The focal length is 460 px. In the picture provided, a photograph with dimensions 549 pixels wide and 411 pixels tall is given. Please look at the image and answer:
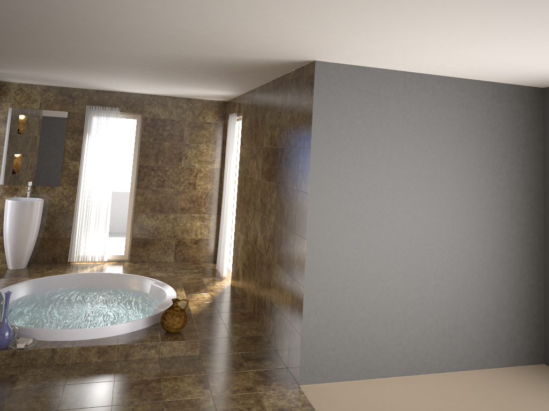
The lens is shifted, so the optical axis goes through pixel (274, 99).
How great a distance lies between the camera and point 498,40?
2.84 meters

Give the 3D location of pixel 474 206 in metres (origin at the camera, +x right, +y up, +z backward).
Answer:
(1.77, -0.95, -4.09)

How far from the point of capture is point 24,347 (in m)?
3.54

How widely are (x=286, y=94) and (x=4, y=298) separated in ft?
11.3

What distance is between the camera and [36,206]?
20.3ft

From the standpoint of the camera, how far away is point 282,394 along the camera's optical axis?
3.35m

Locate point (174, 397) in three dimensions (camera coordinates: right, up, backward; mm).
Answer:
(-694, -2076, -3214)

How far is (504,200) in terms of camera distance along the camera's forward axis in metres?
4.18

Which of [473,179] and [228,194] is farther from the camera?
[228,194]

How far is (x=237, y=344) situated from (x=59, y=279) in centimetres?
235

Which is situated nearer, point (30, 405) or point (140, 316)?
point (30, 405)

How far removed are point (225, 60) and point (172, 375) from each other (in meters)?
2.52

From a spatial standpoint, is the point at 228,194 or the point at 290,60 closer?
the point at 290,60

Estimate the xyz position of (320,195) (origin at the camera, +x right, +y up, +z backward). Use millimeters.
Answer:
(369, -764, -3685)

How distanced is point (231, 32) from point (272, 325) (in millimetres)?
2791

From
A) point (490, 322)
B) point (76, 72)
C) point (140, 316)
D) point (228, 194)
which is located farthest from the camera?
point (228, 194)

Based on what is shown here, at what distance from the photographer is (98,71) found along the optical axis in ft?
16.6

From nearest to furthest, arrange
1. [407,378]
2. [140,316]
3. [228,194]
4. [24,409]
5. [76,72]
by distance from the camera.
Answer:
[24,409] < [407,378] < [140,316] < [76,72] < [228,194]

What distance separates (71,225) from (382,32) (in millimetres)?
5642

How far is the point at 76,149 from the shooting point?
22.1 ft

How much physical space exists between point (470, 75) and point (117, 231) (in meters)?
7.60

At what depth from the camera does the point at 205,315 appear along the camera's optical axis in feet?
15.9

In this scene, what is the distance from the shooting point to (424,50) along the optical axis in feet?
10.5
